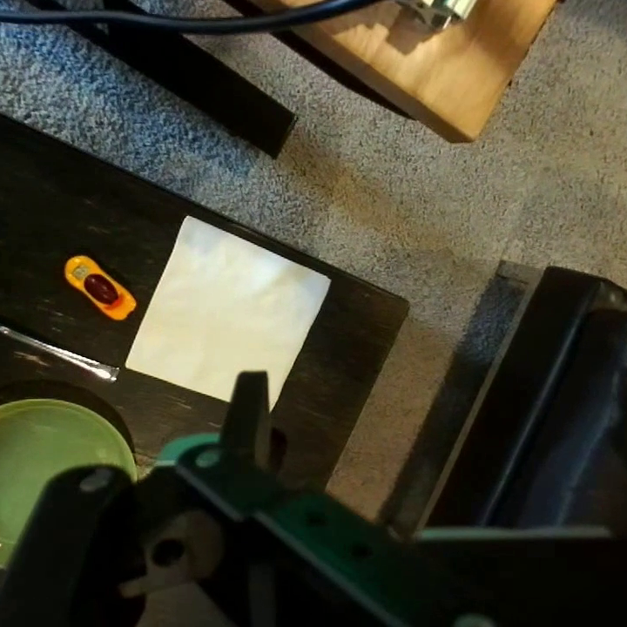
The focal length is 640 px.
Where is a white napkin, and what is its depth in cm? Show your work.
Location: (234, 306)
Edge pixels: (198, 391), (259, 247)
Span in the image = √((259 - 198)² + (391 - 247)²) = 156 px
Actual span ≈ 16.4 cm
Distance = focal length × actual span / span in the image = 640 × 16.4 / 156 = 67.3 cm
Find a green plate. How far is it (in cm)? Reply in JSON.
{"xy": [33, 438], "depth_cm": 63.5}
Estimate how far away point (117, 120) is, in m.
1.011
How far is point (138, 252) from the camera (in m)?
0.627
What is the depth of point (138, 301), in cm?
63.7
